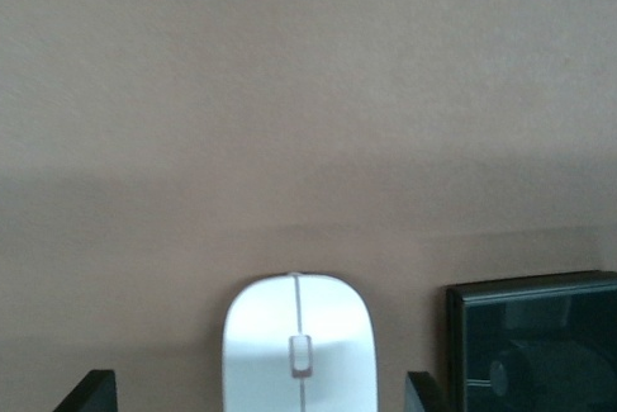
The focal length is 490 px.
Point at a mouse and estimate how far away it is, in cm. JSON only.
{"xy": [300, 366], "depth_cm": 17.4}
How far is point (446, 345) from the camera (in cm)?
20.1
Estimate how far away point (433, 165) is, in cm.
19.0
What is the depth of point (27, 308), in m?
0.186
